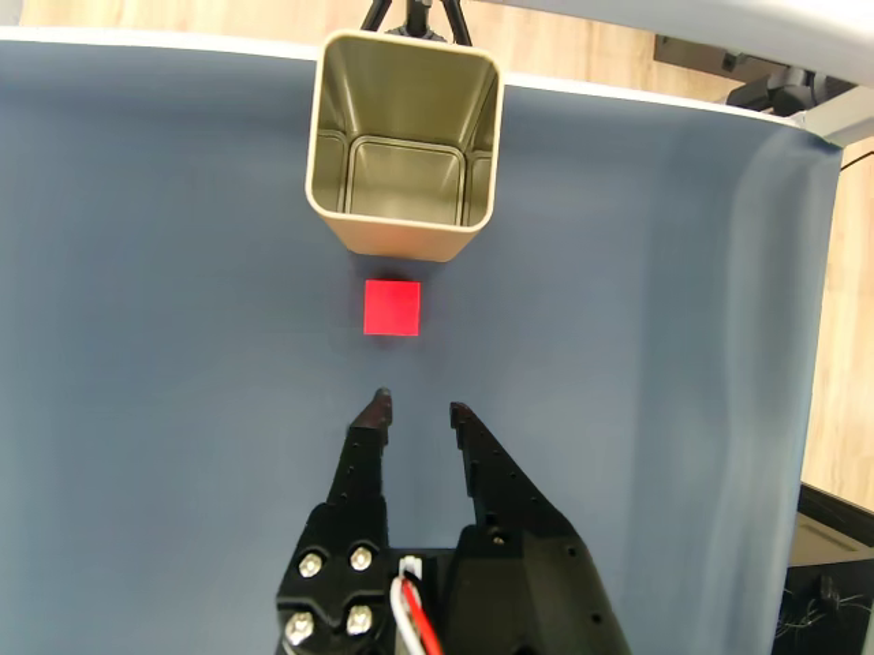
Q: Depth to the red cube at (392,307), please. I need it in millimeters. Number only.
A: 197
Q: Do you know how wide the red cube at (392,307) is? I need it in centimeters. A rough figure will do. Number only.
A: 3
